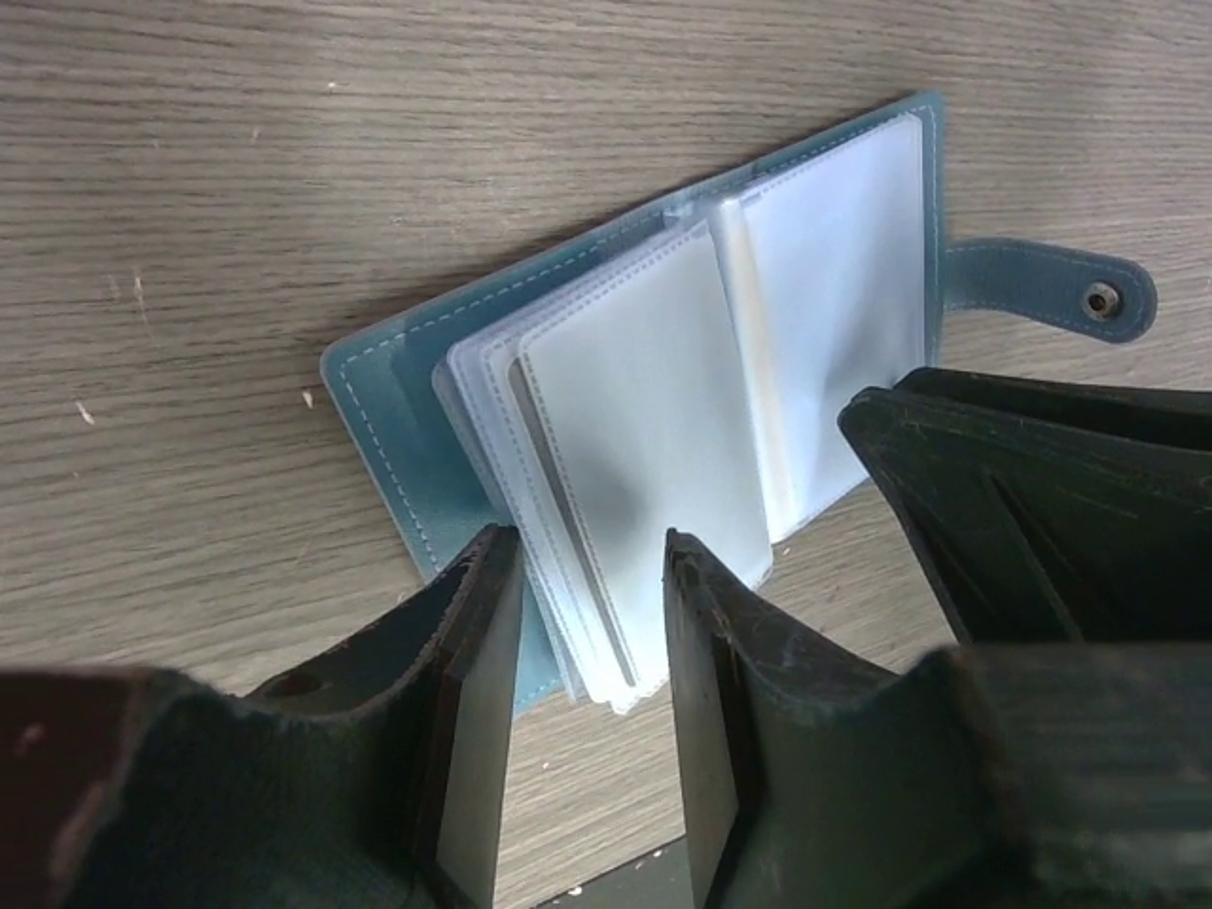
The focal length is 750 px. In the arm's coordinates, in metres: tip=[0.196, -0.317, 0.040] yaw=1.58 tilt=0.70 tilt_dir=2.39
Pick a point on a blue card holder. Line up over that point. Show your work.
Blue card holder: pixel (375, 370)
Spot straight below the gripper: (587, 546)
Gap right in the picture ≈ -0.033 m
Gap up in the picture ≈ 0.036 m
Picture right, in the arm's axes = (cos(yaw), sin(yaw)) = (cos(1.58), sin(1.58)) = (-0.009, 1.000)
Picture up, in the arm's axes = (-sin(yaw), cos(yaw)) = (-1.000, -0.009)
Move = gap right × picture right + gap up × picture up = -0.033 × (-0.009, 1.000) + 0.036 × (-1.000, -0.009) = (-0.036, -0.033) m
Goal = tip + move = (0.196, -0.317) + (-0.036, -0.033) = (0.160, -0.350) m
Length of the move = √((-0.036)² + (-0.033)²) = 0.049 m
Lined up before the move (within 0.02 m)? 0.049 ≥ 0.02, so no
